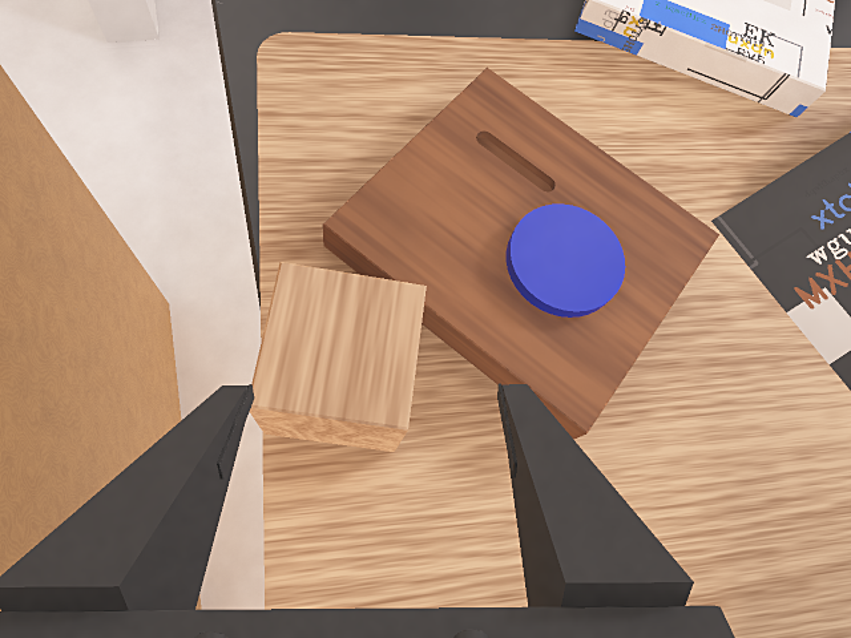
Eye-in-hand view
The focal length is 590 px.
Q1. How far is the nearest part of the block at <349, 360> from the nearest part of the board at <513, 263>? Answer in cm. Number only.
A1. 0.6

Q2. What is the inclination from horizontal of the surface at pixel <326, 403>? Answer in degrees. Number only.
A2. 0

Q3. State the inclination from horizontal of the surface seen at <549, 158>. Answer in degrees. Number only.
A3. 0

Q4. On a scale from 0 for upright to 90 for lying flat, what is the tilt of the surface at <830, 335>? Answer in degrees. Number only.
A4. 75

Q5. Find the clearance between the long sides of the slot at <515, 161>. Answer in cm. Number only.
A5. 0.8

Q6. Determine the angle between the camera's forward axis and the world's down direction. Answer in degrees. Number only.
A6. 22

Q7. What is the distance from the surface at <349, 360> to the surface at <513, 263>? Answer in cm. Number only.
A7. 7.9

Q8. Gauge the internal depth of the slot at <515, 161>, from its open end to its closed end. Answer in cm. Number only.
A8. 0.4

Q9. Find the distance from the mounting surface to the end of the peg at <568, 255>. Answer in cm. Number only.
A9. 0.6

